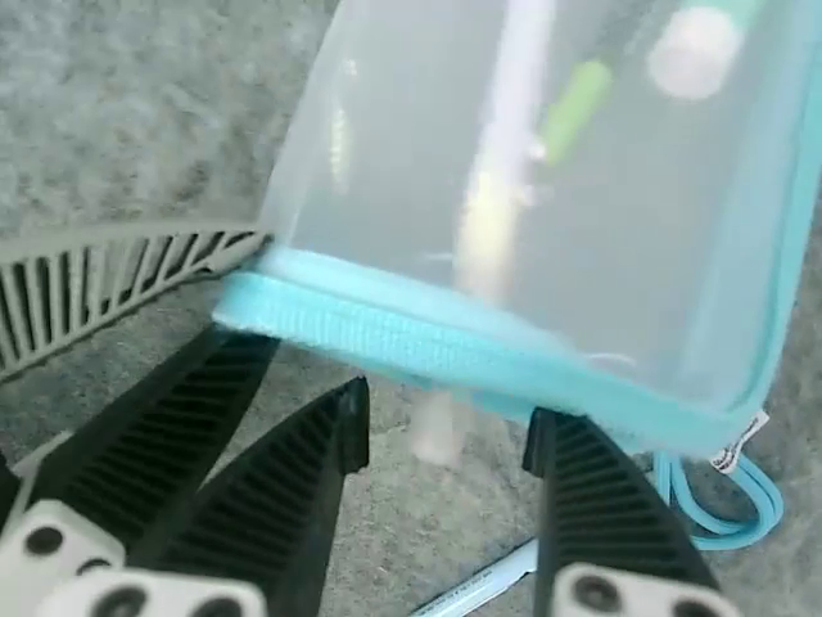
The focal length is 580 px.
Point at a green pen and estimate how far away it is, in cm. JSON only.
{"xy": [574, 109], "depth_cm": 18.2}
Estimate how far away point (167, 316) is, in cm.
21.2
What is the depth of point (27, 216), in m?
0.20
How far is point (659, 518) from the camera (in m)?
0.09
